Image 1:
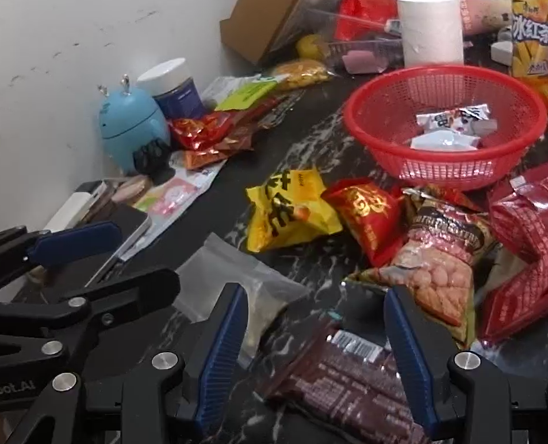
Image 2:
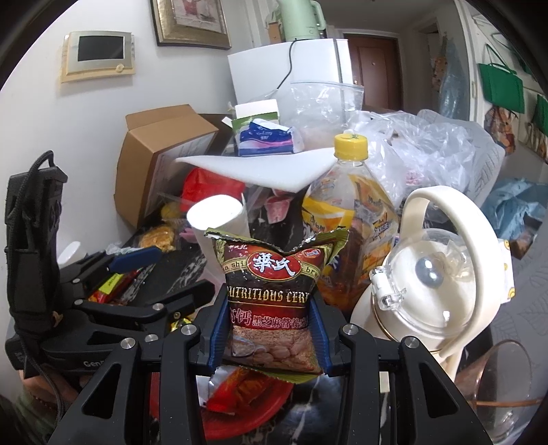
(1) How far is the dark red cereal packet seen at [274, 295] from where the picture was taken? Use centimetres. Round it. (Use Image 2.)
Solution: 10 cm
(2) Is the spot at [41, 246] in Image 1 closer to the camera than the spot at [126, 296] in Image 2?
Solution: yep
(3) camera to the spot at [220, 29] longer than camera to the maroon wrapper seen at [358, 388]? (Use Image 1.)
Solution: yep
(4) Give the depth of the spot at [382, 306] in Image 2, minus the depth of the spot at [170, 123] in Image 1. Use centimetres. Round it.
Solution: -34 cm
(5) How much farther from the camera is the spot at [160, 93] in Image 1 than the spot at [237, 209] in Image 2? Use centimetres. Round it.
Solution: 21 cm
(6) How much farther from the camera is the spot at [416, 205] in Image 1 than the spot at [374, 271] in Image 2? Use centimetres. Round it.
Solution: 10 cm
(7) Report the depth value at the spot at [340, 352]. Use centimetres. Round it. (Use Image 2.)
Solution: 7 cm
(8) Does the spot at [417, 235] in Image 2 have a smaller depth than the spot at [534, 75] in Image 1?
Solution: yep
